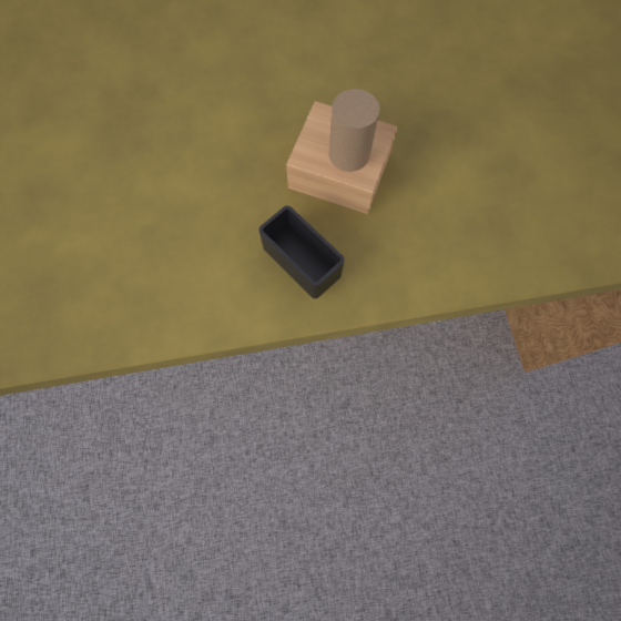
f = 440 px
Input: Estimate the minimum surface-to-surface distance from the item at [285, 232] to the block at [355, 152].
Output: 3.4 centimeters
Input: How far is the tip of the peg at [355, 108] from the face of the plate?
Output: 5.3 centimeters
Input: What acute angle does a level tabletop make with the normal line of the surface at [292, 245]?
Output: 90 degrees
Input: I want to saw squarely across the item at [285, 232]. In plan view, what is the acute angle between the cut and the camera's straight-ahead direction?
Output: 46 degrees
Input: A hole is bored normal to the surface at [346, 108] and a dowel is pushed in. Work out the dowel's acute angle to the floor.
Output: 90 degrees
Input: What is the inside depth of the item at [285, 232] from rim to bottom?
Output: 3.0 centimeters
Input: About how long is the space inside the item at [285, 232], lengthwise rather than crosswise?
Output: 6.4 centimeters
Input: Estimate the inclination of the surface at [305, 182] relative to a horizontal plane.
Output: 90 degrees
